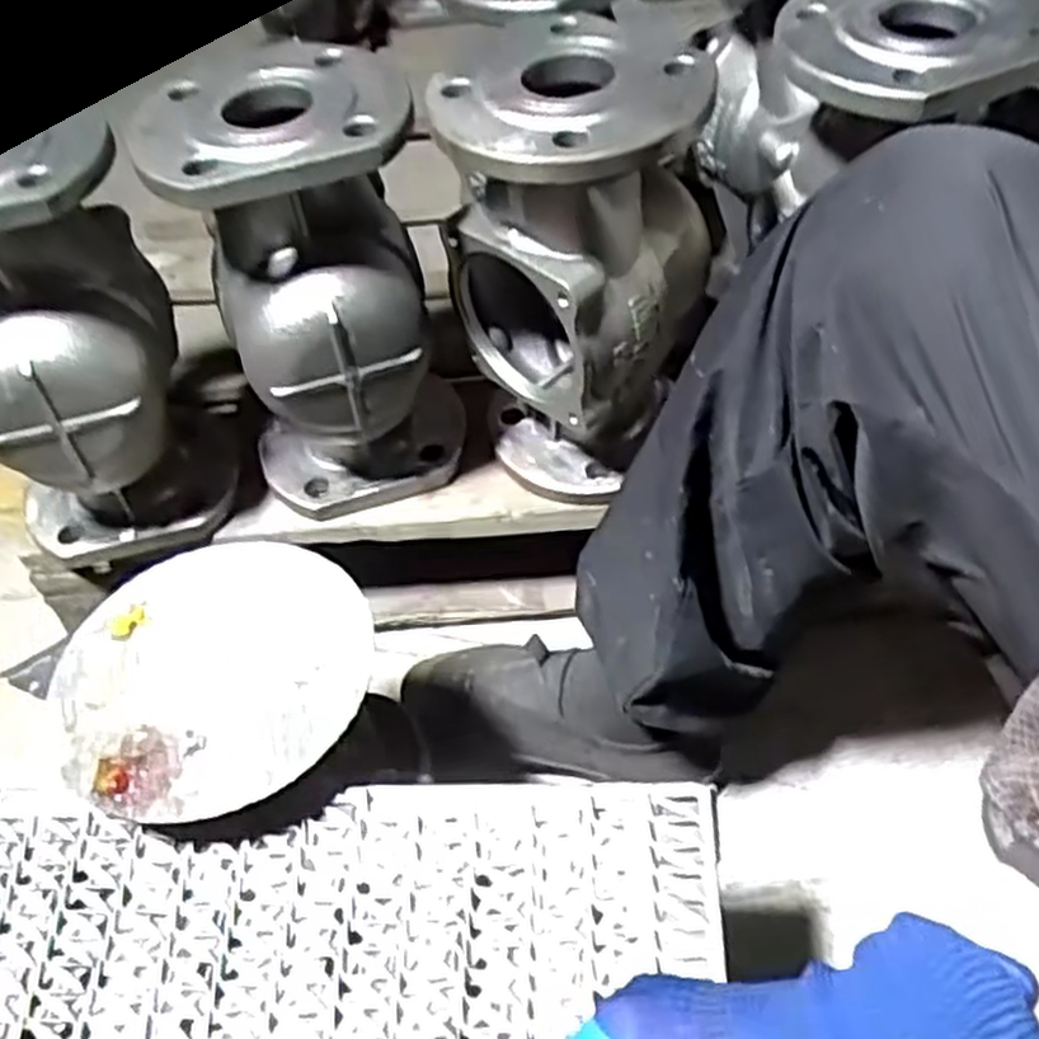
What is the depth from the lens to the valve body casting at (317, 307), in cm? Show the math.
Edges: (248, 50), (391, 502)
Real size parallel to the image plane ≈ 31.2 cm
Size in the image = √((391 - 248)² + (502 - 50)²) = 474 px
Focal length ≈ 960 px
Depth = focal length · real size / size in the image = 960 · 31.2 / 474 = 63.2 cm
